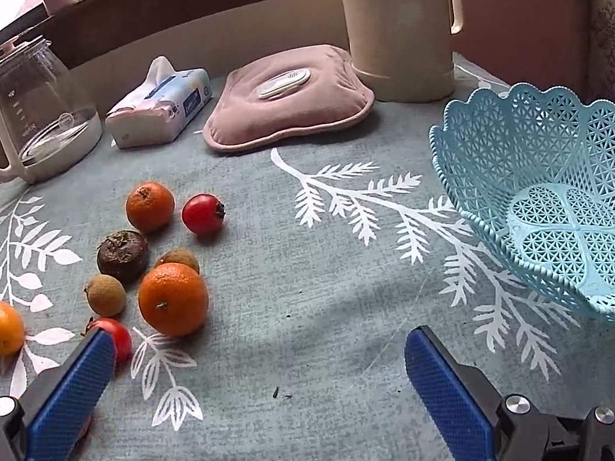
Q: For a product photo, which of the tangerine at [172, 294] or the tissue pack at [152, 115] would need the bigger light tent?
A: The tissue pack
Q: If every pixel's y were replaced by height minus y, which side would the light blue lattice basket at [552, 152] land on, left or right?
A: Right
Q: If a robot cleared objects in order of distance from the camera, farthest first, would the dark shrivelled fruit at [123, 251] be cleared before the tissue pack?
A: No
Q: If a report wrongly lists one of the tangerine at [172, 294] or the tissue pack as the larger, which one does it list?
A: The tangerine
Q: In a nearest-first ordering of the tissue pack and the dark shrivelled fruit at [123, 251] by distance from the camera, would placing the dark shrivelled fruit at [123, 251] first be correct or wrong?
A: Correct
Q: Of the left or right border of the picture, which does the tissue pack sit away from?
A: Right
